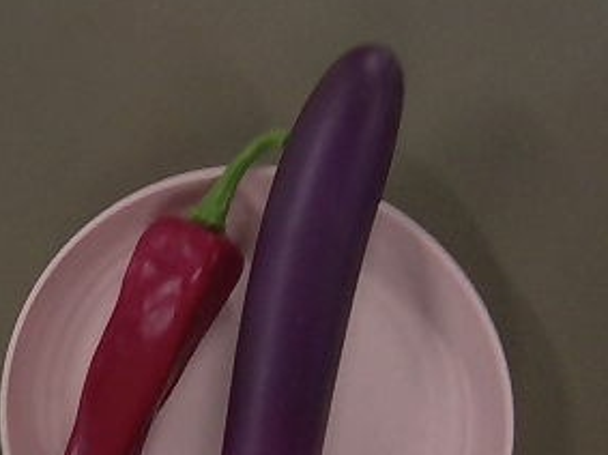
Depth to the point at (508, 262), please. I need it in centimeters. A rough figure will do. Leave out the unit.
43
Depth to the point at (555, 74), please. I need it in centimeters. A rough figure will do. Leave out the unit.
45
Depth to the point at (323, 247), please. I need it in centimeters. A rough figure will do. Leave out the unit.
38
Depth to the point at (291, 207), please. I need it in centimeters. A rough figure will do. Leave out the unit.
38
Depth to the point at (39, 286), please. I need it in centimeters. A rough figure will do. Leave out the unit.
39
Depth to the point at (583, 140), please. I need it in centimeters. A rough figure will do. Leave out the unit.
44
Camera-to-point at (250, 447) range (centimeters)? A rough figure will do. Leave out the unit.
38
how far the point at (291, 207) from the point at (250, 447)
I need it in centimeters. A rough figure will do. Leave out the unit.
9
